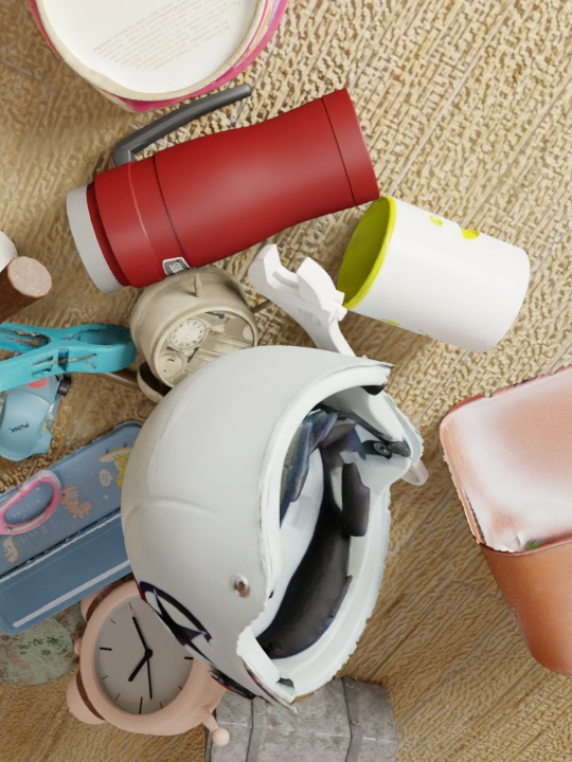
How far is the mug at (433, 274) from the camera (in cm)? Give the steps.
Edge pixels: (347, 245), (521, 309)
Real span across the line of sight ≈ 13.0 cm
Span in the image = √((521 − 347)² + (309 − 245)²) = 185 px
Focal length ≈ 970 px
Distance = focal length × real span ÷ span in the image = 970 × 13.0 ÷ 185 = 68.2 cm
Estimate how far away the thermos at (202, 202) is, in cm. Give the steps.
Edge pixels: (76, 246), (365, 143)
Real span across the line of sight ≈ 20.9 cm
Span in the image = √((365 − 76)² + (246 − 143)²) = 307 px
Distance = focal length × real span ÷ span in the image = 970 × 20.9 ÷ 307 = 66.0 cm
